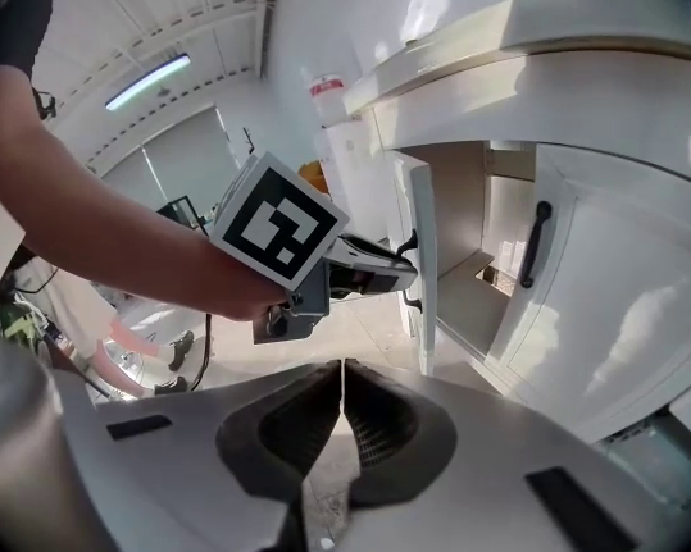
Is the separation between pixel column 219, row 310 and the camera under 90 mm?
nope
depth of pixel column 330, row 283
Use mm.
164 mm
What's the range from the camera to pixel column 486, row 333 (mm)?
440 mm
